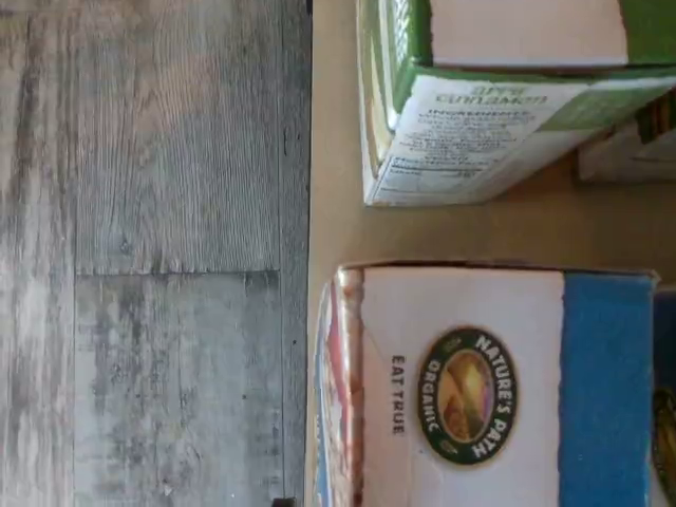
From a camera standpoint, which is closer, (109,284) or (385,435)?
(385,435)

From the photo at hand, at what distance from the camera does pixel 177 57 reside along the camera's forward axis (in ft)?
1.390

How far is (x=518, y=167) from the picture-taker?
0.231 meters

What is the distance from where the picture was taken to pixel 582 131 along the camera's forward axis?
18.2 cm

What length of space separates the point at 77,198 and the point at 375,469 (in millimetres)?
350

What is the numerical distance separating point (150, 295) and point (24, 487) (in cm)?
14.5

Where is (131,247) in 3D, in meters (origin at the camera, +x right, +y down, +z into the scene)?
(-0.140, -0.011, 0.415)

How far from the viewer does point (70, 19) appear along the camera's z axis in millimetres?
427

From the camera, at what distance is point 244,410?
407 mm

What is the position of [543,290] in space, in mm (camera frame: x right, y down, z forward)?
(41, 5, 133)

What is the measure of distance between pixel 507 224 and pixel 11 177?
1.046ft

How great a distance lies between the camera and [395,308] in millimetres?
132

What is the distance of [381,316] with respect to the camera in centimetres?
13.1

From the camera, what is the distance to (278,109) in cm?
42.0

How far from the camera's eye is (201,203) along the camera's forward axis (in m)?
0.417

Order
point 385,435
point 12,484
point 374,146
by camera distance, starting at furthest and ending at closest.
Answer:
1. point 12,484
2. point 374,146
3. point 385,435

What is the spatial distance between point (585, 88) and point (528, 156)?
73 millimetres

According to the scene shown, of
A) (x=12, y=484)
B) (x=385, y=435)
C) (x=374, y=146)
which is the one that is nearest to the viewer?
(x=385, y=435)

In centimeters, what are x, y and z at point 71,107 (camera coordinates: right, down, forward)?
(-18.2, -10.4, 42.2)

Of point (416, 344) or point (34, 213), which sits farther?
point (34, 213)

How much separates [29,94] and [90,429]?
22.3 centimetres

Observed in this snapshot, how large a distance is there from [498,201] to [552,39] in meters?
0.202

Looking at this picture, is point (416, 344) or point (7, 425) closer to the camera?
point (416, 344)
